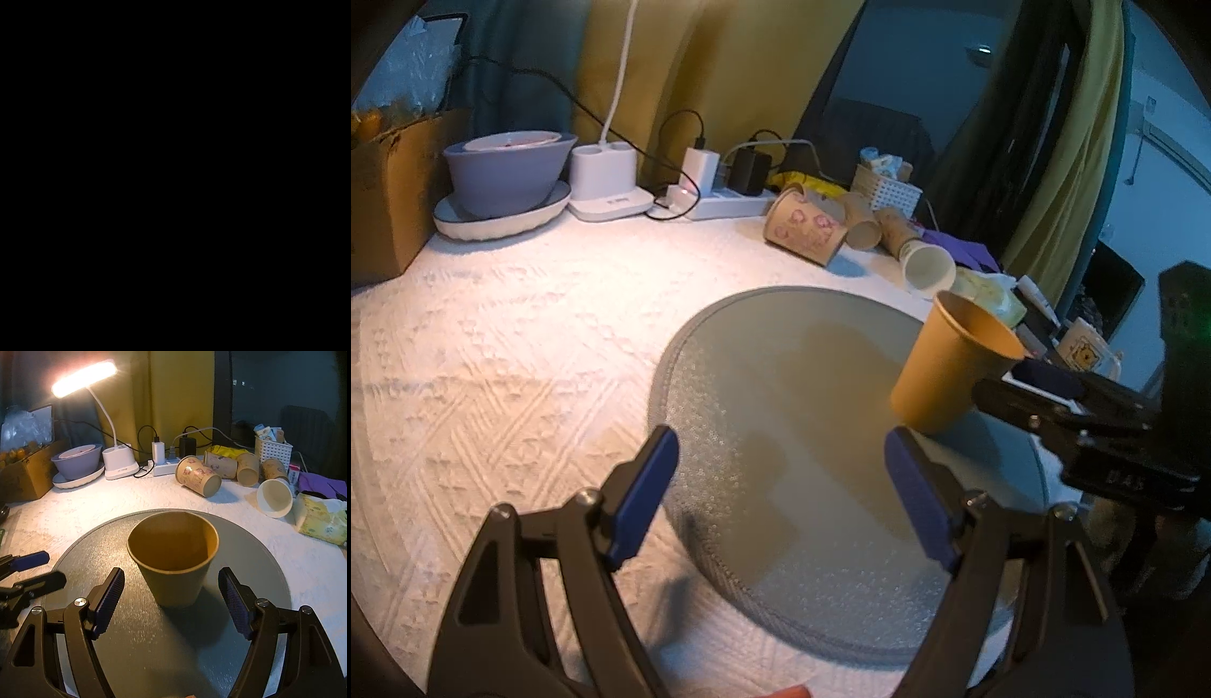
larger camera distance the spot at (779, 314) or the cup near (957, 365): The spot at (779, 314)
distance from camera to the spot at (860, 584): 11.7 cm
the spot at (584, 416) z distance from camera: 14.3 cm
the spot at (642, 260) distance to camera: 27.3 cm
